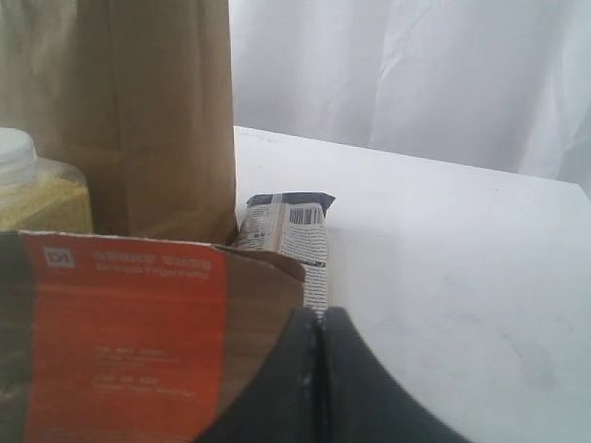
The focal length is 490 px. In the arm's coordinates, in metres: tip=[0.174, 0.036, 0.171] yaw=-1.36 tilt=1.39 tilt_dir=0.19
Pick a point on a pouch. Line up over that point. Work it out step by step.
Pouch: at (125, 355)
Spot straight below the gripper: below the image
Gap right in the image ≈ -0.059 m
Gap up in the image ≈ 0.032 m
Image right, in the arm's axes = (cos(yaw), sin(yaw)) = (cos(-1.36), sin(-1.36)) = (0.209, -0.978)
Image up, in the arm's axes = (-sin(yaw), cos(yaw)) = (0.978, 0.209)
Move = gap right × image right + gap up × image up = -0.059 × (0.209, -0.978) + 0.032 × (0.978, 0.209) = (0.019, 0.064) m
New position = tip + move = (0.174, 0.036) + (0.019, 0.064) = (0.193, 0.100) m
Distance to move = √(0.019² + 0.064²) = 0.067 m
Lined up already (within 0.02 m)? 0.067 ≥ 0.02, so no
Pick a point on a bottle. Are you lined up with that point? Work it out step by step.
Bottle: at (27, 183)
Spot straight below the gripper: below the image
Gap right in the image ≈ -0.155 m
Gap up in the image ≈ 0.162 m
Image right, in the arm's axes = (cos(yaw), sin(yaw)) = (cos(-1.36), sin(-1.36)) = (0.209, -0.978)
Image up, in the arm's axes = (-sin(yaw), cos(yaw)) = (0.978, 0.209)
Move = gap right × image right + gap up × image up = -0.155 × (0.209, -0.978) + 0.162 × (0.978, 0.209) = (0.126, 0.185) m
New position = tip + move = (0.174, 0.036) + (0.126, 0.185) = (0.300, 0.221) m
Distance to move = √(0.126² + 0.185²) = 0.224 m
Lined up (within 0.02 m)? 0.224 ≥ 0.02, so no
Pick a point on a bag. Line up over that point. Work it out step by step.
Bag: at (153, 110)
Spot straight below the gripper: below the image
Gap right in the image ≈ -0.103 m
Gap up in the image ≈ 0.232 m
Image right, in the arm's axes = (cos(yaw), sin(yaw)) = (cos(-1.36), sin(-1.36)) = (0.209, -0.978)
Image up, in the arm's axes = (-sin(yaw), cos(yaw)) = (0.978, 0.209)
Move = gap right × image right + gap up × image up = -0.103 × (0.209, -0.978) + 0.232 × (0.978, 0.209) = (0.205, 0.149) m
New position = tip + move = (0.174, 0.036) + (0.205, 0.149) = (0.379, 0.185) m
Distance to move = √(0.205² + 0.149²) = 0.253 m
Lined up already (within 0.02 m)? 0.253 ≥ 0.02, so no
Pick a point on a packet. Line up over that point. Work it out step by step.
Packet: at (291, 232)
Spot straight below the gripper: below the image
Gap right in the image ≈ 0.003 m
Gap up in the image ≈ 0.299 m
Image right, in the arm's axes = (cos(yaw), sin(yaw)) = (cos(-1.36), sin(-1.36)) = (0.209, -0.978)
Image up, in the arm's axes = (-sin(yaw), cos(yaw)) = (0.978, 0.209)
Move = gap right × image right + gap up × image up = 0.003 × (0.209, -0.978) + 0.299 × (0.978, 0.209) = (0.293, 0.060) m
New position = tip + move = (0.174, 0.036) + (0.293, 0.060) = (0.467, 0.096) m
Distance to move = √(0.293² + 0.060²) = 0.299 m
Lined up already (within 0.02 m)? 0.299 ≥ 0.02, so no
